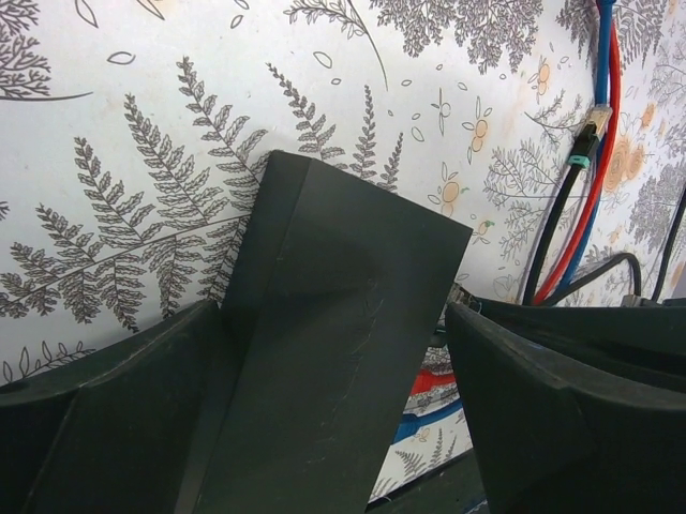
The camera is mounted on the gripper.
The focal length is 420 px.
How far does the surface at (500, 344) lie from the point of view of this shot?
10.2 cm.
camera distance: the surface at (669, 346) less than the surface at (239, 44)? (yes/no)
No.
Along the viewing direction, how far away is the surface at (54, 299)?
12.0 cm.
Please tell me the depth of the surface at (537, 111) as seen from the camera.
24.4 cm.
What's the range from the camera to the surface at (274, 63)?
13.9 cm.
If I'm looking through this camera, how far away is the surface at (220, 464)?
14.4 cm.
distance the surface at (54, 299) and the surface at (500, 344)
12.3 cm.
